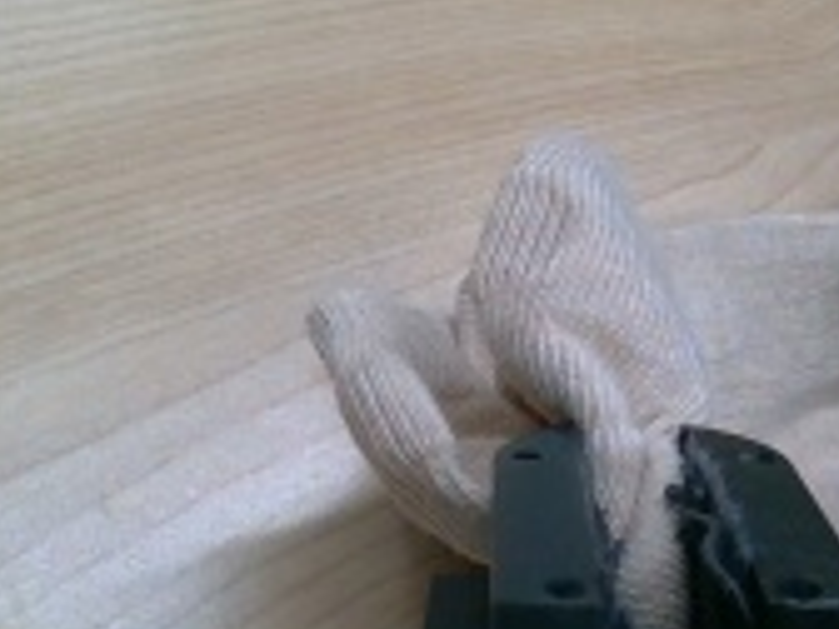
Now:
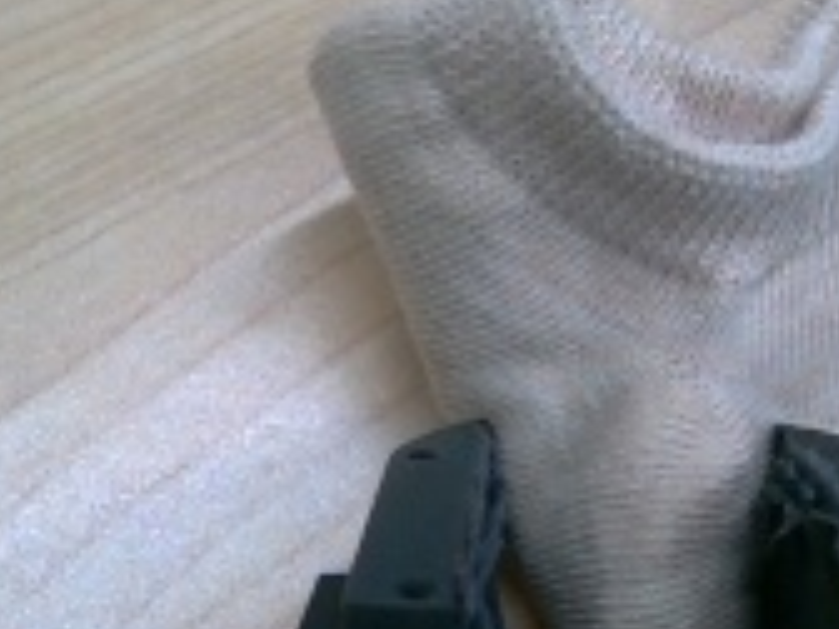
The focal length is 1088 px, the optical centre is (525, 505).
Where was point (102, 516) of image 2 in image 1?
[205, 487]
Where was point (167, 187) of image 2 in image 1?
[277, 286]
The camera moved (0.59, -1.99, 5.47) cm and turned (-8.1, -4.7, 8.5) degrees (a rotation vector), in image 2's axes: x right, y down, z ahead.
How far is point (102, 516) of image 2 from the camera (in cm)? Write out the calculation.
Match in image 1: (205, 487)
Lens distortion: small
Without the rotation = (205, 487) rotated by (8.1, 4.7, -8.5) degrees = (287, 375)
Shift in x = 287 - 102 = 185 px
Pixels from centre = 287 - 525 = -238 px
Depth = (focal length * move right - pixels from centre * move ahead) / shift = (1088 * 0.59 - (-238) * 5.47) / 185 = (641.92 - (-1301.86)) / 185 = 1943.78 / 185 = 10.5 cm
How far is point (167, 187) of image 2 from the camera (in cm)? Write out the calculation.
Match in image 1: (277, 286)
Lens distortion: small
Without the rotation = (277, 286) rotated by (8.1, 4.7, -8.5) degrees = (320, 160)
Shift in x = 320 - 167 = 153 px
Pixels from centre = 320 - 525 = -205 px
Depth = (focal length * move right - pixels from centre * move ahead) / shift = (1088 * 0.59 - (-205) * 5.47) / 153 = (641.92 - (-1121.35)) / 153 = 1763.27 / 153 = 11.5 cm
